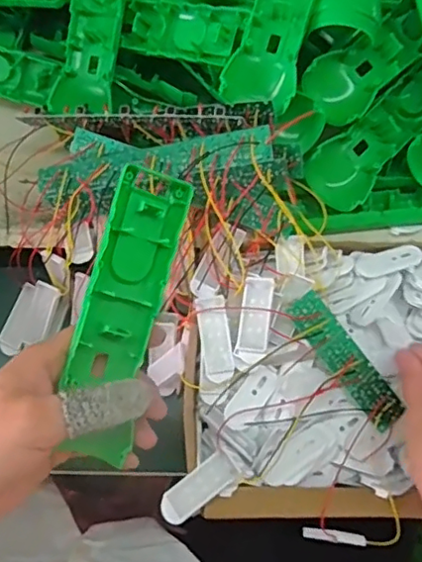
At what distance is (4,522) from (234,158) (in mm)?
344

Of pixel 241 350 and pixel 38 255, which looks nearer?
pixel 241 350

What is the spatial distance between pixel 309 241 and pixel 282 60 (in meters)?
0.127

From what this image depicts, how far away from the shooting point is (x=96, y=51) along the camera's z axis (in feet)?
1.450

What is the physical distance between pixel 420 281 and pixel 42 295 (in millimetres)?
277

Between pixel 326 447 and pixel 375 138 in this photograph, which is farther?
pixel 375 138

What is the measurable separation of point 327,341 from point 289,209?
0.094 m

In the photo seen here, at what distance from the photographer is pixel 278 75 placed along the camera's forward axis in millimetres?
397

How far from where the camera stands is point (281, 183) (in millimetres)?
391

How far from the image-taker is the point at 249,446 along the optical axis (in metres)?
0.393

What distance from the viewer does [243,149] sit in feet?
1.256

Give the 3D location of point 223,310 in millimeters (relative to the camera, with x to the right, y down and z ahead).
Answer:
(8, 20, 397)

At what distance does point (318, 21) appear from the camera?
0.390 meters

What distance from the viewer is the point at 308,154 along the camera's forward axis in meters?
0.405

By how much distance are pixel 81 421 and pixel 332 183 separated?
0.838 feet

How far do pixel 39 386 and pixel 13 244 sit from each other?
0.567 ft

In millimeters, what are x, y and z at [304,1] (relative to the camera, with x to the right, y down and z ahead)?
(64, -191, 390)

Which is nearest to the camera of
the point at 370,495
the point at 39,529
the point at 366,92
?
the point at 370,495

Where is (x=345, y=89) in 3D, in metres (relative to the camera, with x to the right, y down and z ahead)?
(0.096, -0.137, 0.413)

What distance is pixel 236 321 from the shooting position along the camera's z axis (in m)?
0.397

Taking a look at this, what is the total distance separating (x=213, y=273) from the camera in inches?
15.94

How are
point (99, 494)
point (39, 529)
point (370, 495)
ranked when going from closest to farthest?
point (370, 495) < point (39, 529) < point (99, 494)
